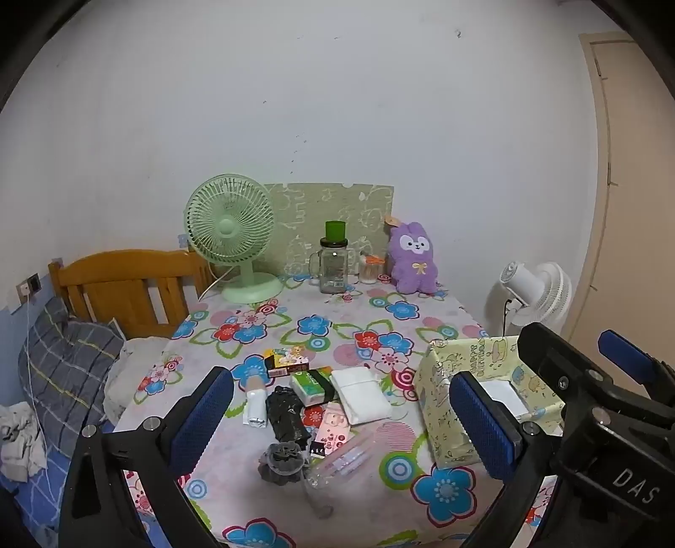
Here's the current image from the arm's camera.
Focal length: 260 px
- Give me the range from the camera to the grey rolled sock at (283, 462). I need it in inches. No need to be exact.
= 9
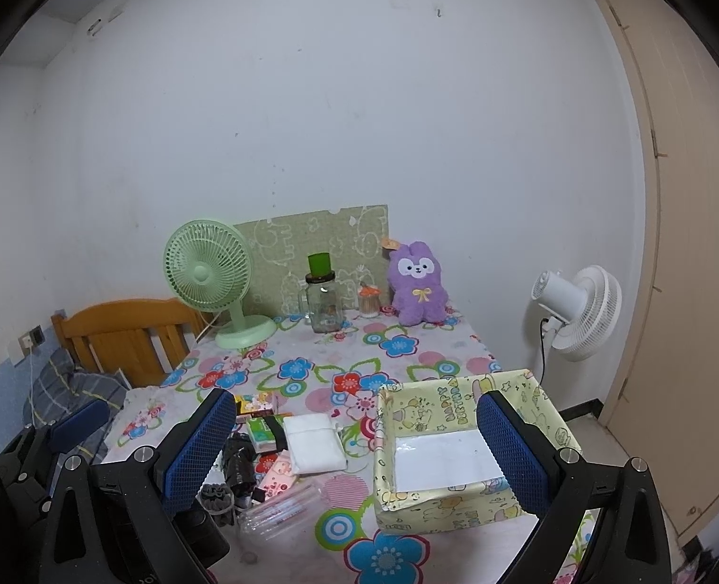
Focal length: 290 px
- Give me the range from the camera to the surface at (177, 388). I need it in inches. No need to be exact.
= 20
